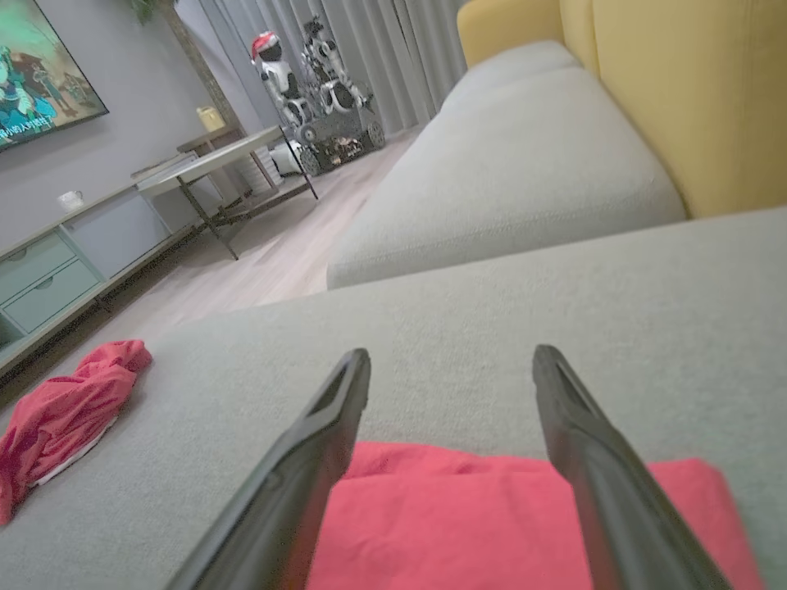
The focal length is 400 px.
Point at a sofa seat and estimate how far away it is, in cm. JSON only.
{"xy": [530, 173], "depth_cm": 61.3}
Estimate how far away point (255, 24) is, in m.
3.201
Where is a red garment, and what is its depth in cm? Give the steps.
Pixel: (64, 412)
Edge pixels: (19, 400), (72, 455)
Apparent size = sqrt((72 - 19)^2 + (455 - 400)^2) = 76 px
Real size: about 7.2 cm
Depth = focal length * real size / apparent size = 400 * 7.2 / 76 = 37.9 cm
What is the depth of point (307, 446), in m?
0.078
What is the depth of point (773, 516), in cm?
15.8
